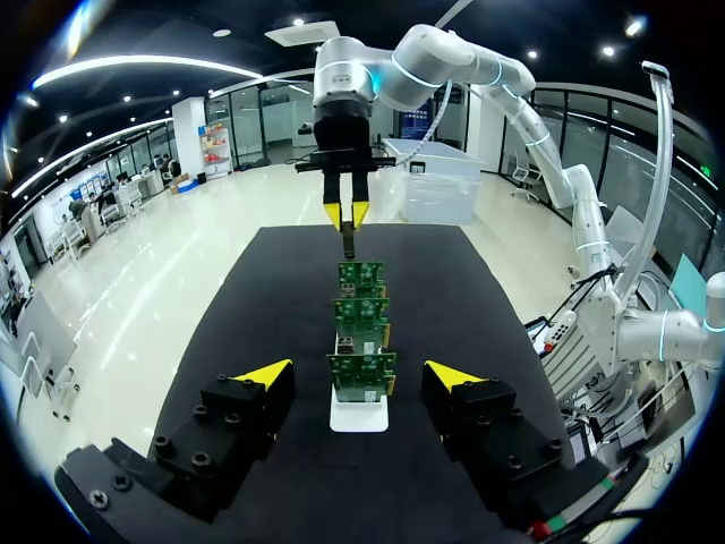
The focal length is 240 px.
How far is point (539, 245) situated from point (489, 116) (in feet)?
11.615

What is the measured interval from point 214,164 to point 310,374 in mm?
6214

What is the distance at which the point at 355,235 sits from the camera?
725 mm

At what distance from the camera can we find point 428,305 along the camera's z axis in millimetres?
481

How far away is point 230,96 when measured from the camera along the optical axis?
12.725 feet

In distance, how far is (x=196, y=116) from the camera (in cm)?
372.8

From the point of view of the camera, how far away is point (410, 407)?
0.308 m

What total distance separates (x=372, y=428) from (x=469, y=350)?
0.221 meters

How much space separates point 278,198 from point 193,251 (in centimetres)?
151.7

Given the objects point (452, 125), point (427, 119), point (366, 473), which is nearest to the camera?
point (366, 473)

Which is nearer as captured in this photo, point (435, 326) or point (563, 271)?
point (435, 326)

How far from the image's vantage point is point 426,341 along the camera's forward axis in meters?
0.407

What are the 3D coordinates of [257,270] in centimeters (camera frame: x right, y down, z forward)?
(-27.9, -1.5, 57.8)

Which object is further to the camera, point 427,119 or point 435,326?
point 427,119

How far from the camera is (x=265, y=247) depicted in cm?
66.8

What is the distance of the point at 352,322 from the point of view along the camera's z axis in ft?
0.978

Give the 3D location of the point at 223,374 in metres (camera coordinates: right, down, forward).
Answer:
(-0.243, 0.170, 0.334)

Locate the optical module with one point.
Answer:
(349,239)
